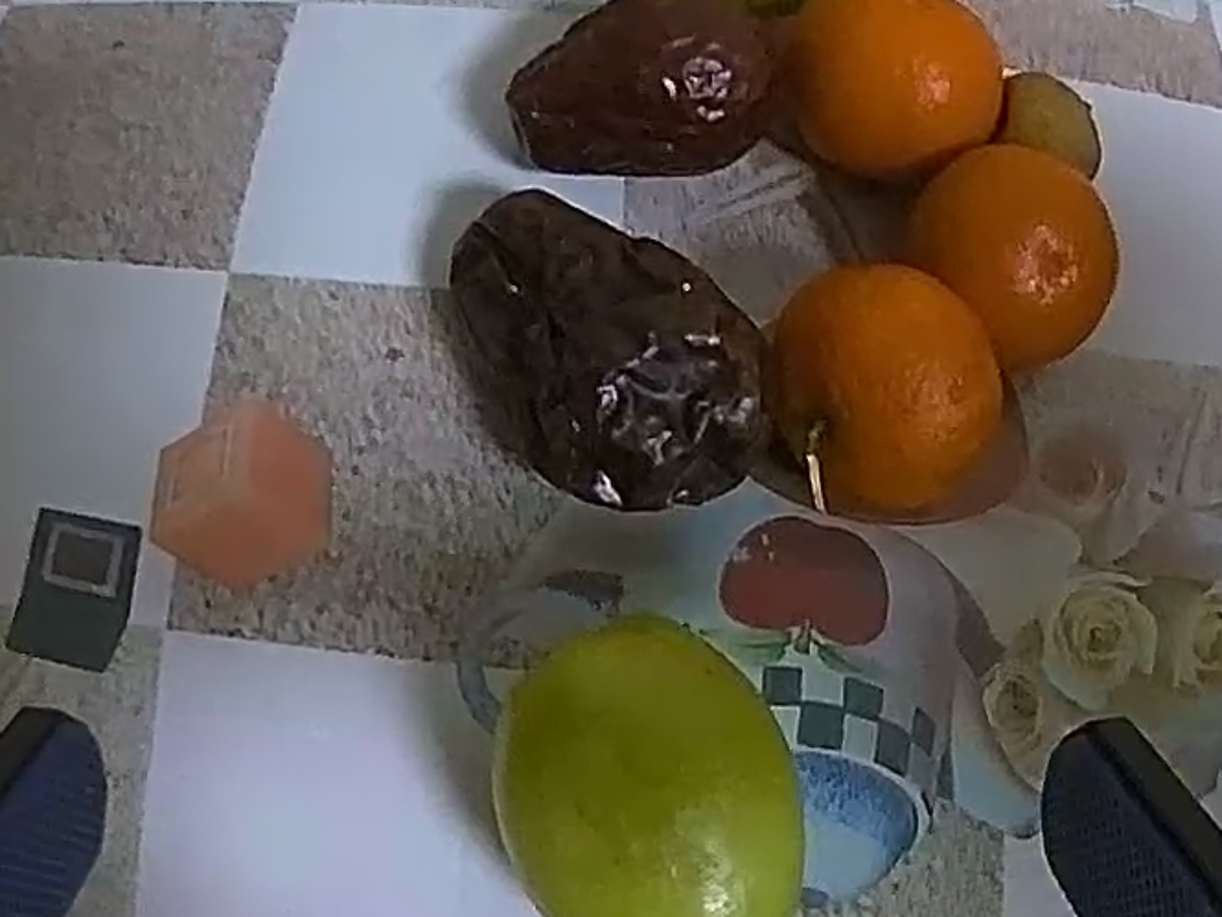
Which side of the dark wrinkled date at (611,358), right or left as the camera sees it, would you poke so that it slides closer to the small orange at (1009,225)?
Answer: Left
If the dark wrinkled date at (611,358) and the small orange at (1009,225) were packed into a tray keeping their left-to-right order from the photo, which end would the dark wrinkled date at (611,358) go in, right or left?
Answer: Left
